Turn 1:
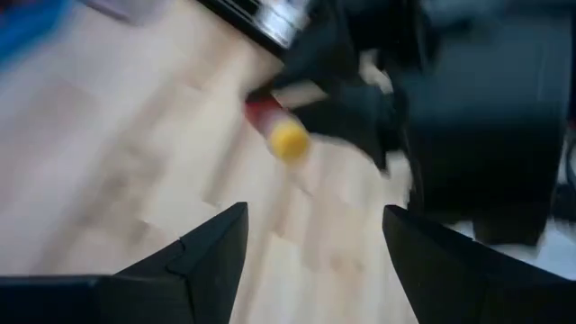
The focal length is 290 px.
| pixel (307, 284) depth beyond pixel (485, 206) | 0.248 metres |
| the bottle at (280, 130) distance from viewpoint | 0.123 metres |
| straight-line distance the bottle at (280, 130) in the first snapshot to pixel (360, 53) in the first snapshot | 0.046 metres |
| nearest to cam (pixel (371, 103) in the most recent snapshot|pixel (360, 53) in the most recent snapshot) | Pixel (360, 53) in the most recent snapshot |
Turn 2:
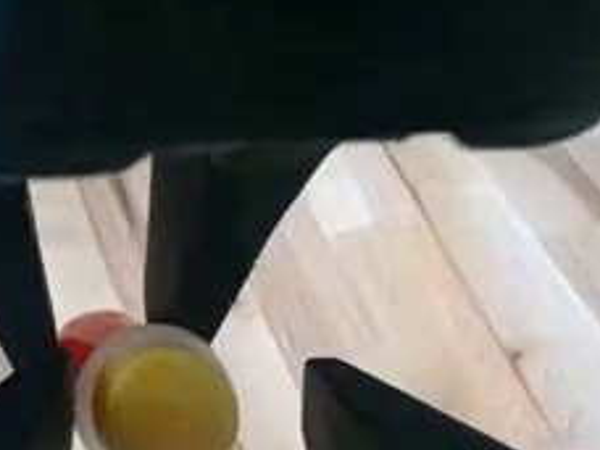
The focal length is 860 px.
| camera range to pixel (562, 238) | 0.424 metres |
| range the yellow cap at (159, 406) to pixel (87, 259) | 0.306 metres |
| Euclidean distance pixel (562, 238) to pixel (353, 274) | 0.098 metres |
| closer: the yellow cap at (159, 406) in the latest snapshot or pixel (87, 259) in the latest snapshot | The yellow cap at (159, 406) in the latest snapshot |
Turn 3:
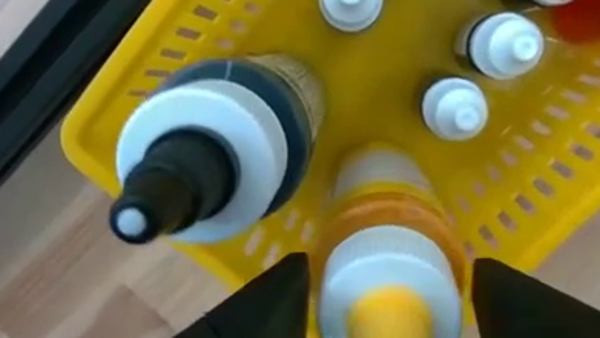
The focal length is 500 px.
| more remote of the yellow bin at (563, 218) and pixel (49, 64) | Pixel (49, 64) |
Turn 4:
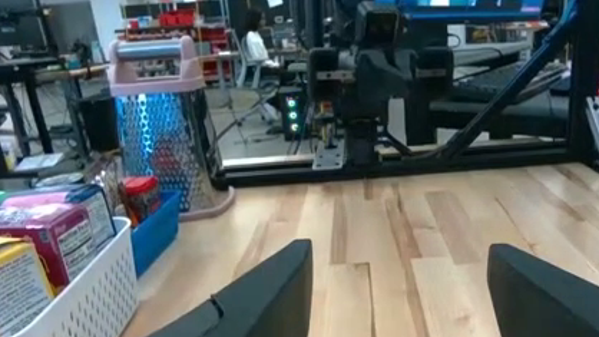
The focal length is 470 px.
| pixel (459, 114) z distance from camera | 0.961 metres |
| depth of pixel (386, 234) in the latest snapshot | 0.442 metres |
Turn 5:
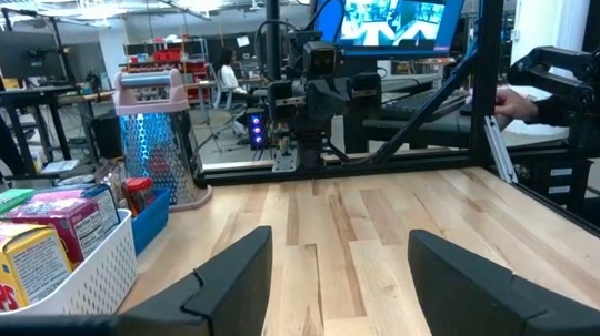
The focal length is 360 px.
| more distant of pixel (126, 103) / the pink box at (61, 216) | Pixel (126, 103) |
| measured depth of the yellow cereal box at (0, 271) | 0.277 metres |
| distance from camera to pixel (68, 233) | 0.321 metres |
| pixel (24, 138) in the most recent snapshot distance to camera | 2.857 metres |
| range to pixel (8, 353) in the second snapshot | 0.128 metres |
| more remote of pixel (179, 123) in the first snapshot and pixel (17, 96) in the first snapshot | Pixel (179, 123) in the first snapshot |
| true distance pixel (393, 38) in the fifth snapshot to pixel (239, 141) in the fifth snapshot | 2.386 metres |
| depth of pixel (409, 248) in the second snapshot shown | 0.411 metres |
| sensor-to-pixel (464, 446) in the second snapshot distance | 0.084 metres |
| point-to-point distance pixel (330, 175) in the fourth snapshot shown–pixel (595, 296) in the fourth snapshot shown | 0.536 metres |
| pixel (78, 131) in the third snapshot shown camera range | 0.132 metres |
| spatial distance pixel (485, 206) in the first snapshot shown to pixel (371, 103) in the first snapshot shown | 0.085 metres |
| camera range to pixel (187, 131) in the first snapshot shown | 0.327 metres |
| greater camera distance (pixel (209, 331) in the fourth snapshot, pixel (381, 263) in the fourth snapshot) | Pixel (381, 263) in the fourth snapshot |
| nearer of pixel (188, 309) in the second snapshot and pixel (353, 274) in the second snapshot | Pixel (188, 309) in the second snapshot |
